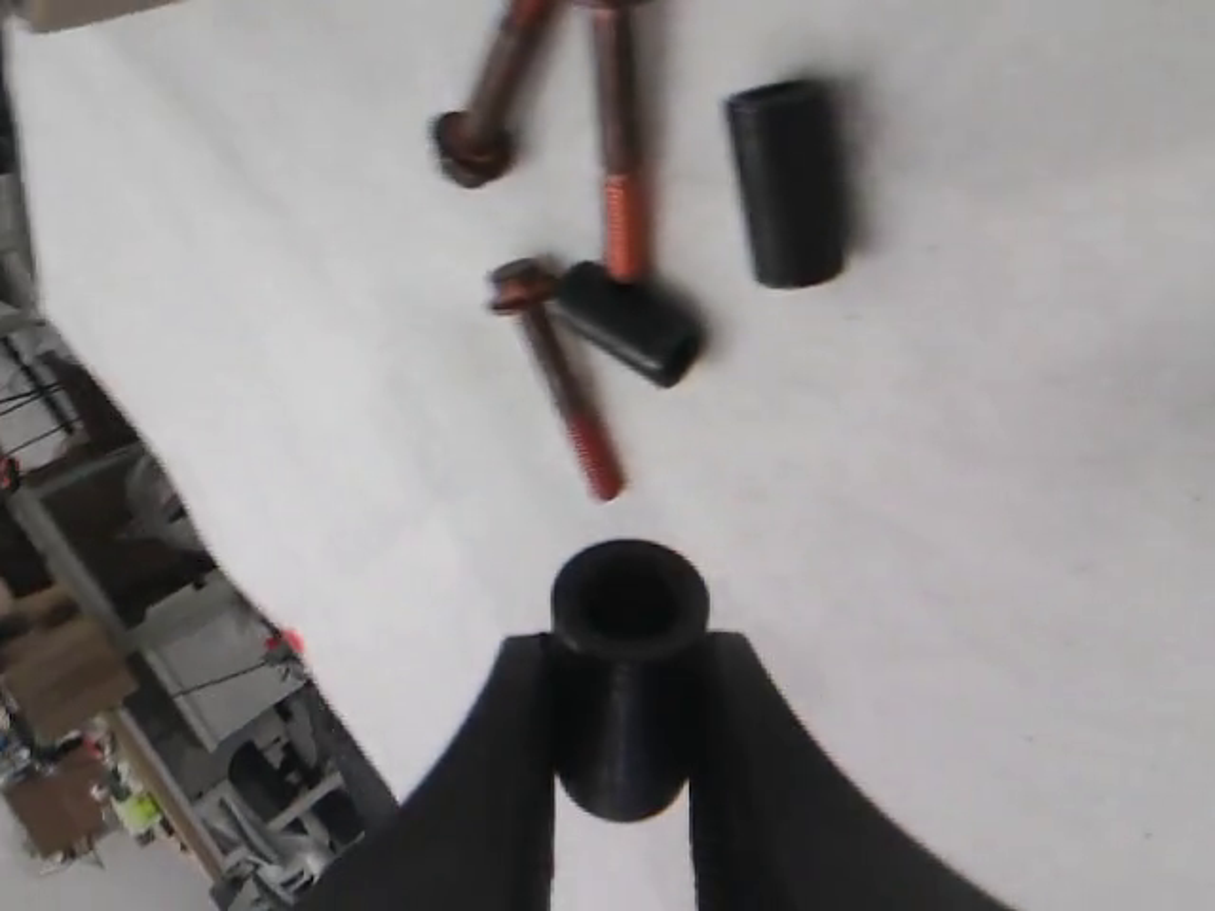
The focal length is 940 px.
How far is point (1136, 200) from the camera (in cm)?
13.2
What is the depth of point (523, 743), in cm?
9.0
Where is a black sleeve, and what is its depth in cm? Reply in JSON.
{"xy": [627, 729], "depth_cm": 10.1}
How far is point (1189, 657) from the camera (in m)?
0.17
